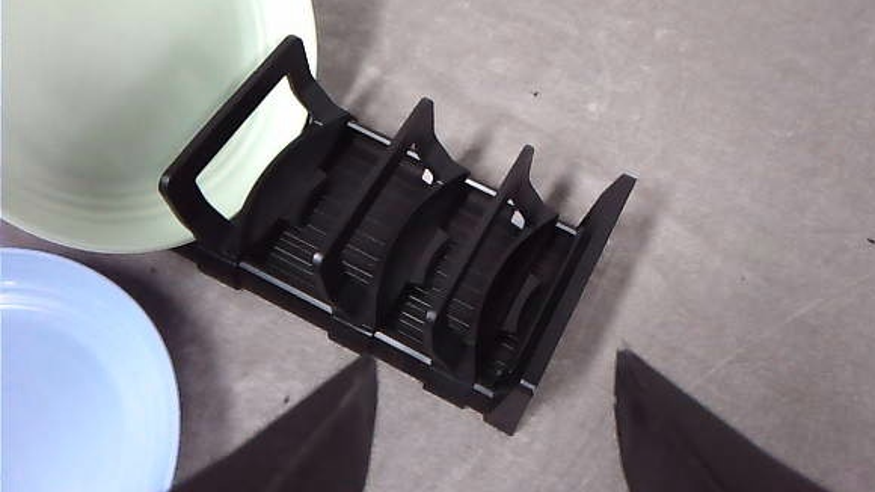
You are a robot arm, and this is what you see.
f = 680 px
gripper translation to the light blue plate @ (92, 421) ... Left: 18.3 cm, down: 12.9 cm and forward: 15.1 cm.
